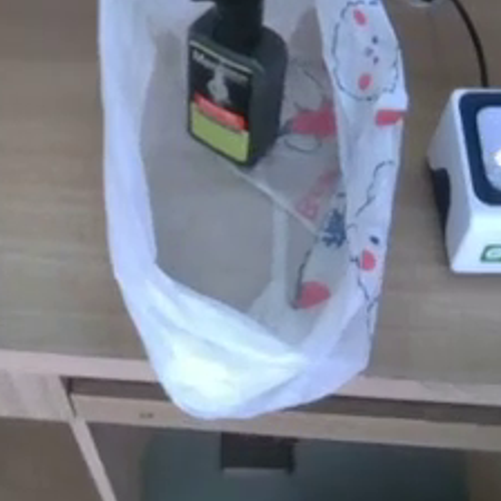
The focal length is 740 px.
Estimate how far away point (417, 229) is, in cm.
49.5
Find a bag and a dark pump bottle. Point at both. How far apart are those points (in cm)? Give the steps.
Bag: pixel (244, 249), depth ≈ 48.0 cm
Dark pump bottle: pixel (235, 48), depth ≈ 44.6 cm
Gap in the image plane ≈ 12.0 cm
Depth gap = 48.0 - 44.6 = 3.4 cm
Straight-line distance = √(gap in the image plane² + depth gap²) = √(12.0² + 3.4²) = 12.5 cm
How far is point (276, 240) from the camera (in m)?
0.482
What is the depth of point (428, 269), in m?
0.477
